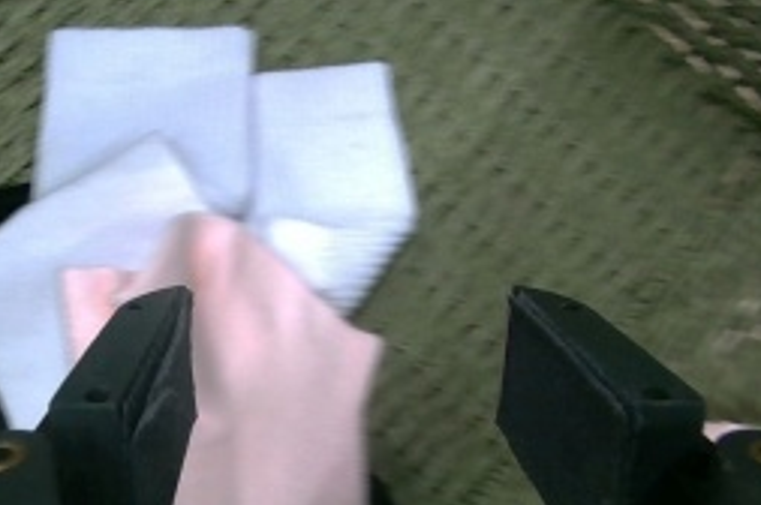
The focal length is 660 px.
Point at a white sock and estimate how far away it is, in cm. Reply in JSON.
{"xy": [142, 82], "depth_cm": 21.7}
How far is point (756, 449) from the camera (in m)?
0.067
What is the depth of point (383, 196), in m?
0.220
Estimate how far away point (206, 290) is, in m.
0.169
